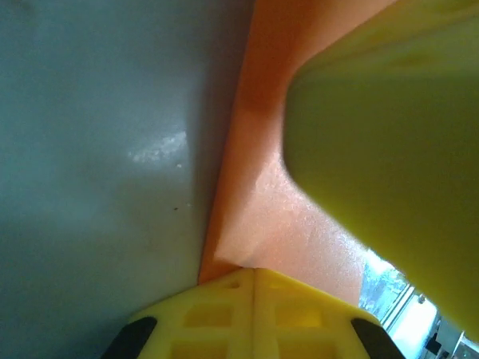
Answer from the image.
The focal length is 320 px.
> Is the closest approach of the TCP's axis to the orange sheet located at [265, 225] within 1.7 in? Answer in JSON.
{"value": true}
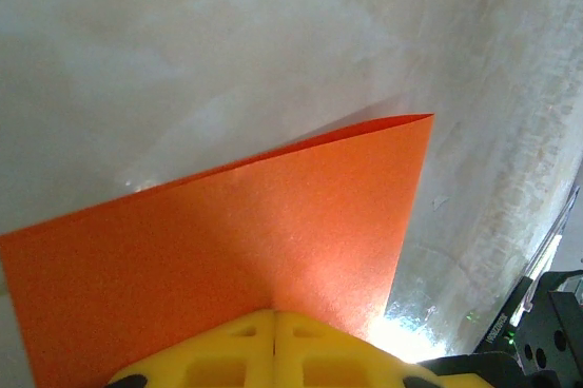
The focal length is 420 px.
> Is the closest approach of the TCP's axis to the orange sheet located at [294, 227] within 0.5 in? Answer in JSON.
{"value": false}
